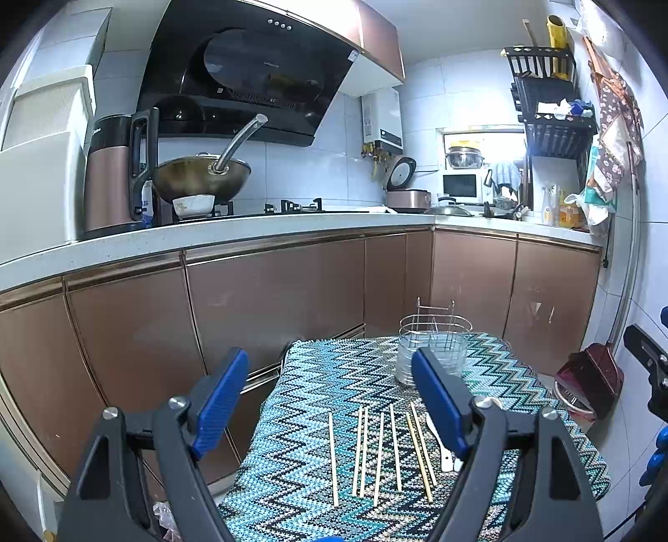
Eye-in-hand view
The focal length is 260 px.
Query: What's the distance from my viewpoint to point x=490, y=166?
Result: About 116.7 cm
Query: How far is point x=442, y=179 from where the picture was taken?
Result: About 163.5 cm
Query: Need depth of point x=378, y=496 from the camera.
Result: About 24.8 cm
